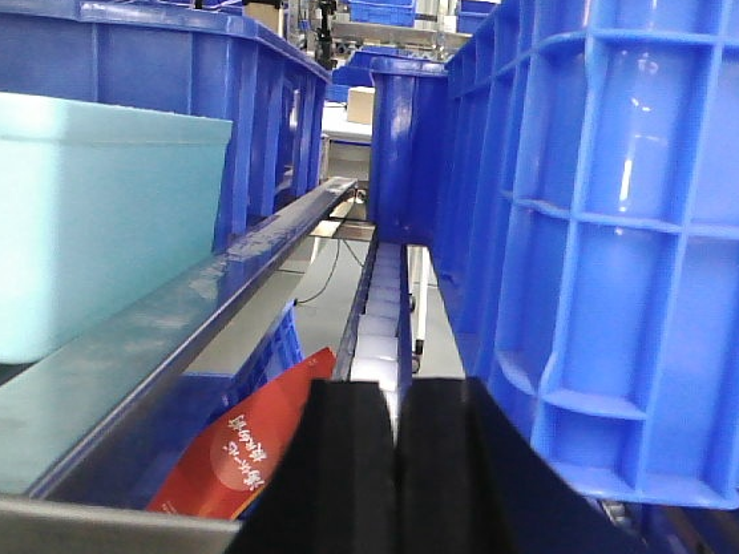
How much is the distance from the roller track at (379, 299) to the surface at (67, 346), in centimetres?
approximately 28.8 cm

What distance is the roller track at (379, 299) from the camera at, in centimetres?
approximately 51.0 cm

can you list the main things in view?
blue crates, light teal bin, red packet, metal rails, white rollers, black gripper

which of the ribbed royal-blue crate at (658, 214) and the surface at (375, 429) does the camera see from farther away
the ribbed royal-blue crate at (658, 214)

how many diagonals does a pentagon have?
five

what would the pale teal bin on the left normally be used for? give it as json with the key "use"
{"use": "storing or carrying items"}

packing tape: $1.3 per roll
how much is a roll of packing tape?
$1.3 per roll

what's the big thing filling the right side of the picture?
a ribbed blue plastic crate

